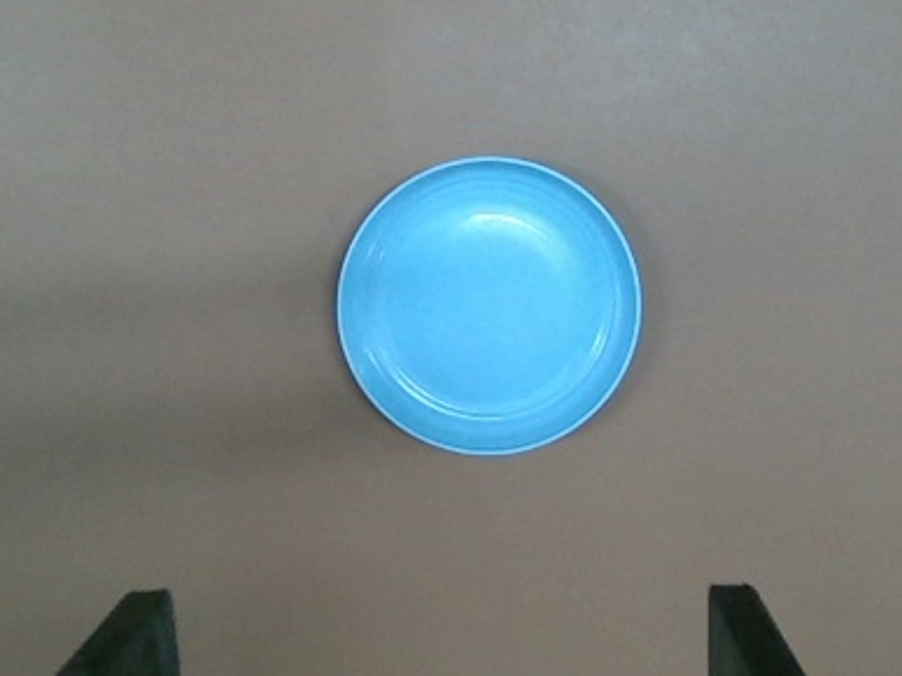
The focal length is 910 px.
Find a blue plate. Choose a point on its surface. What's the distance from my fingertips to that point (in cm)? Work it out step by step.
Where the fingertips would meet: pixel (444, 600), depth ~ 16.4 cm
Blue plate: pixel (490, 304), depth ~ 60.8 cm
Forward = object depth - fingertip depth = 60.8 - 16.4 = 44.4 cm
Right of the fingertips ~ 0.2 cm
Down from the fingertips ~ -3.8 cm
Straight-line distance = sqrt(forward**2 + right**2 + down**2) = sqrt(44.4**2 + 0.2**2 + (-3.8)**2) = 44.6 cm
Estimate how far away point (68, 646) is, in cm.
64.9
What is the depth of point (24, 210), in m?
0.597
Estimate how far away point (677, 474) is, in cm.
63.3
